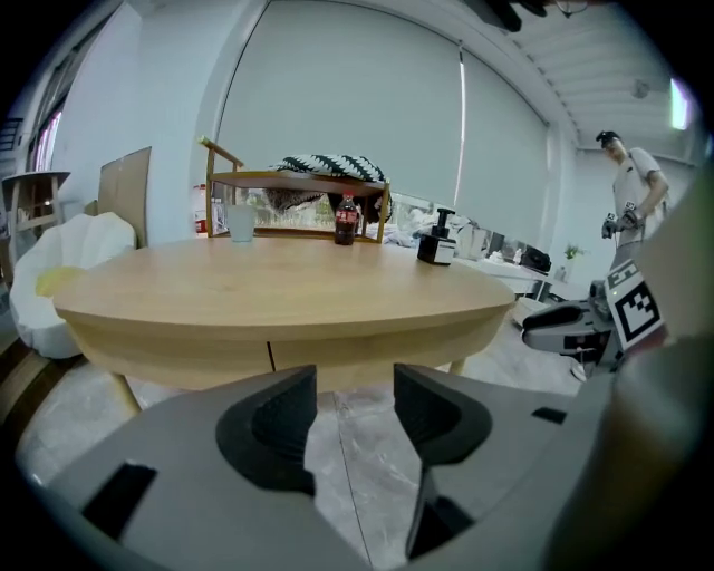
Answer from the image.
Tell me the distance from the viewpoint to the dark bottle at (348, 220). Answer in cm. 46.5 cm
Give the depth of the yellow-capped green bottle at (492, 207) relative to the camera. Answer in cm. I can't tell, because I don't see any yellow-capped green bottle.
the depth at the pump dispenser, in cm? 36.7 cm
